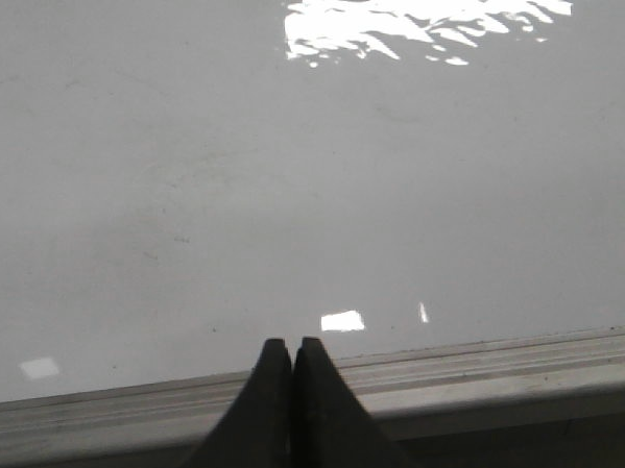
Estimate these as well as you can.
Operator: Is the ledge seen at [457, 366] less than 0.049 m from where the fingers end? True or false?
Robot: False
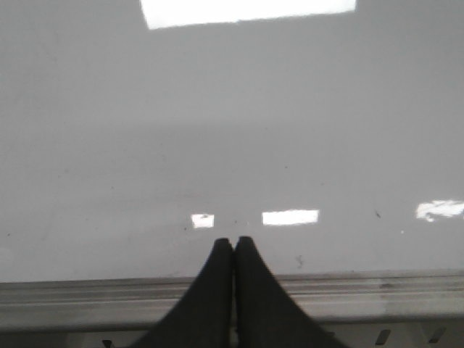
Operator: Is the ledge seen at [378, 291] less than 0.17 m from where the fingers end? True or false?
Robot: True
